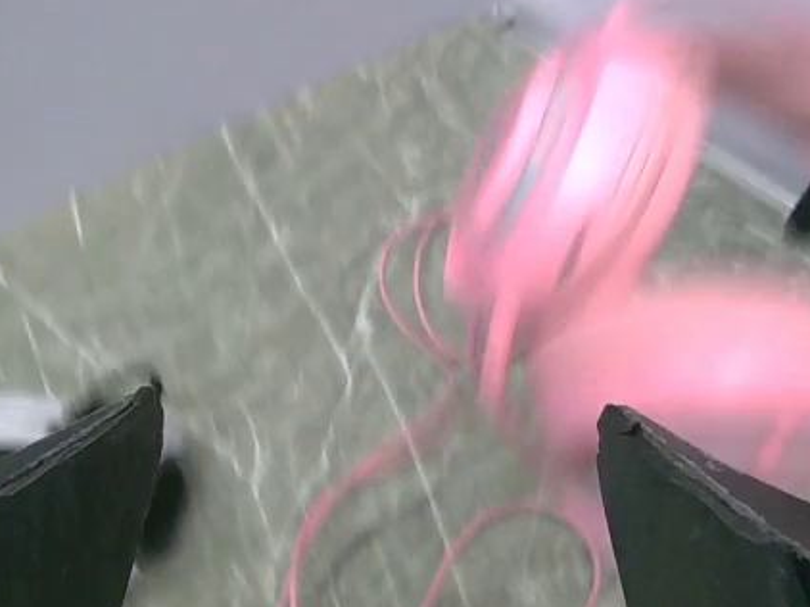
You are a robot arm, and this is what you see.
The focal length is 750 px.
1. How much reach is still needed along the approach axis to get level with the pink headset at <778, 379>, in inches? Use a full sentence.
The pink headset at <778, 379> lies ahead of the gripper tips, along the gripper axis, by 1.4 in.
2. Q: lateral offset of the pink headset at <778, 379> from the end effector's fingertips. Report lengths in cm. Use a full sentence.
Lining my fingers up with the pink headset at <778, 379> takes a sideways move of 10.3 cm to the right.
